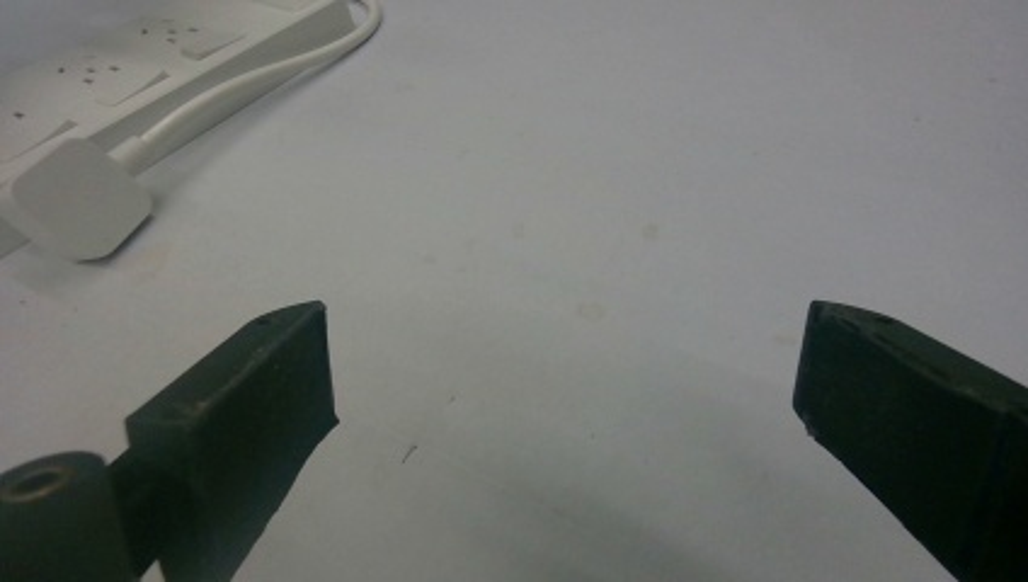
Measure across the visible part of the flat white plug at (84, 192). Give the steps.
Actual size ~ 3.9 cm
Edge pixels: (34, 243), (115, 163)
Size in the image = sqrt((115 - 34)**2 + (243 - 163)**2) = 114 px
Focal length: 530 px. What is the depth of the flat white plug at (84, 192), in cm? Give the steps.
Distance from the camera = focal length * actual size / size in the image = 530 * 3.9 / 114 = 18.1 cm
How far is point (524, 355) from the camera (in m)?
0.16
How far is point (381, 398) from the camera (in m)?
0.15
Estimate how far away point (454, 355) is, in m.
0.16
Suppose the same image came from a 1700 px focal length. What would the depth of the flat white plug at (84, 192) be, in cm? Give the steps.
Distance from the camera = focal length * actual size / size in the image = 1700 * 3.9 / 114 = 58.2 cm
